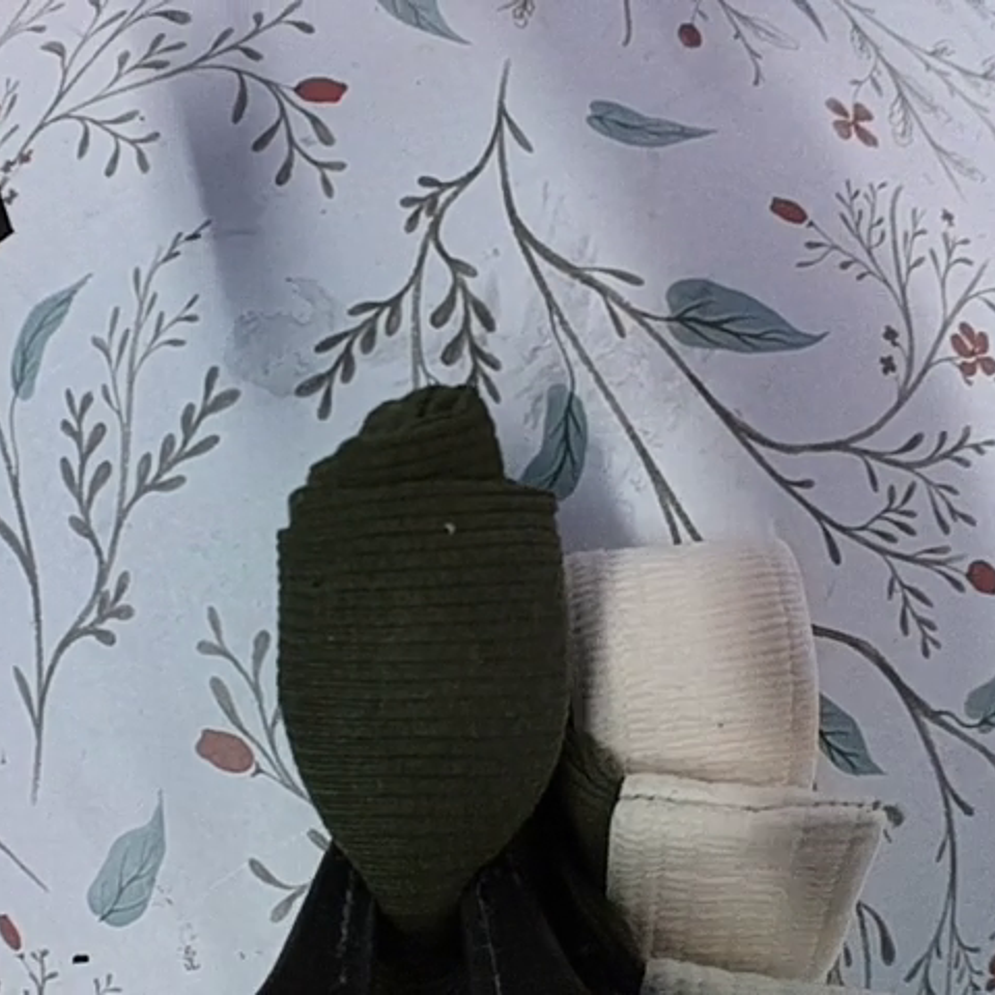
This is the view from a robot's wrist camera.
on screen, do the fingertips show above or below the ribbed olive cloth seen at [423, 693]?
below
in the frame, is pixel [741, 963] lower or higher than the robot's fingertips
lower
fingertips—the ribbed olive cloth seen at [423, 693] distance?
35 mm
